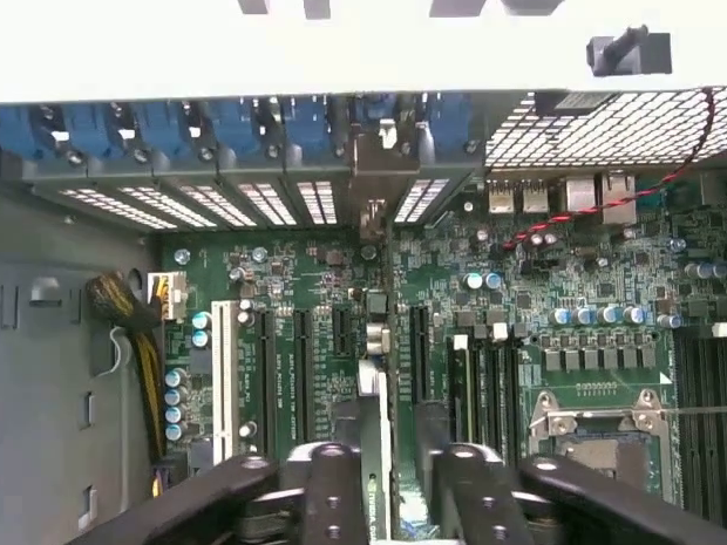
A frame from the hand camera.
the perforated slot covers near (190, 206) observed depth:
18.6 cm.
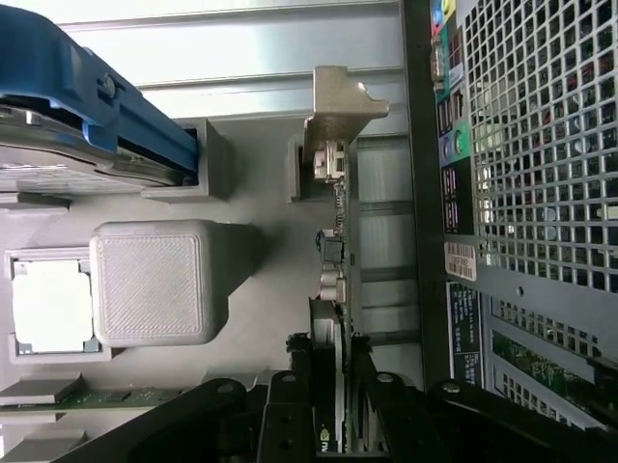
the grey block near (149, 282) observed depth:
8.3 cm.
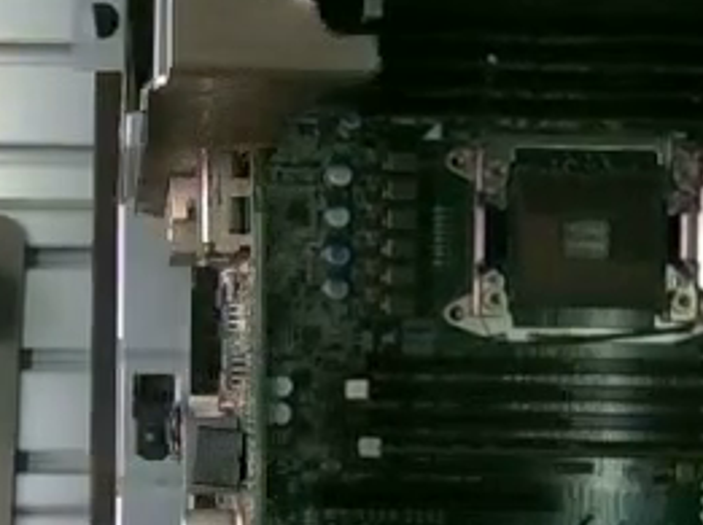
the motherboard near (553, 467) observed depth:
40.3 cm.
